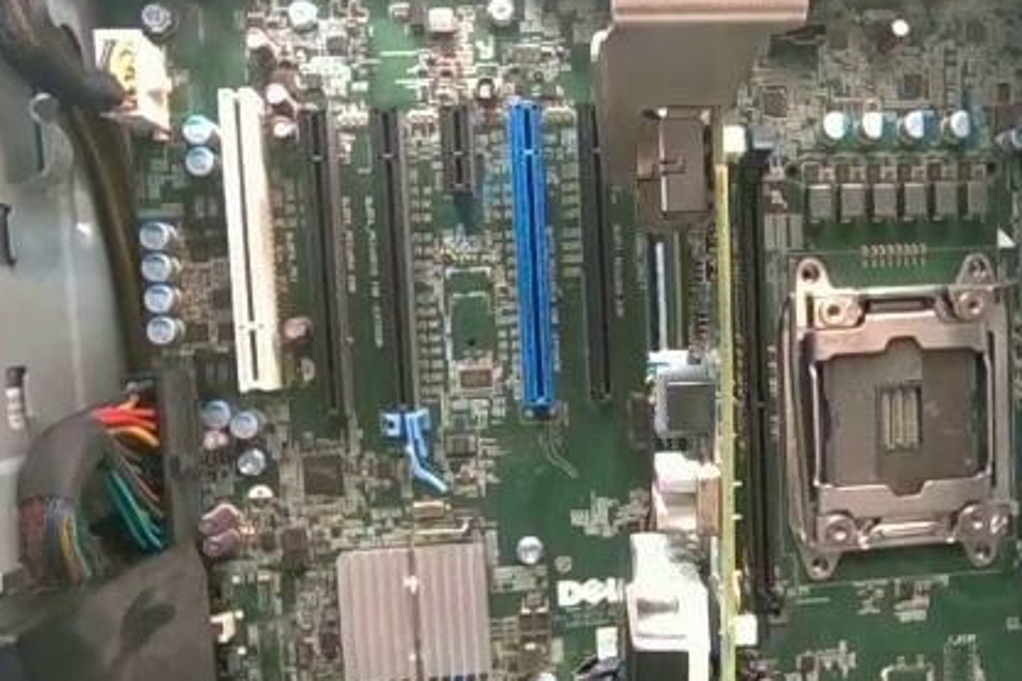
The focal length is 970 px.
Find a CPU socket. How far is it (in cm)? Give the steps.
Pixel: (893, 373)
Opposite edges: (893, 288), (900, 547)
Span in pixels = √((900 − 893)² + (547 − 288)²) = 259 px
Physical span ≈ 8.4 cm
Distance from the camera = focal length × physical span ÷ span in pixels = 970 × 8.4 ÷ 259 = 31.5 cm
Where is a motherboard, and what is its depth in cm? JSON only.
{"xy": [442, 344], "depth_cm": 29.6}
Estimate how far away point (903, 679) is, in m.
0.322
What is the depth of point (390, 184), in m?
0.288
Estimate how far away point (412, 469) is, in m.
0.283
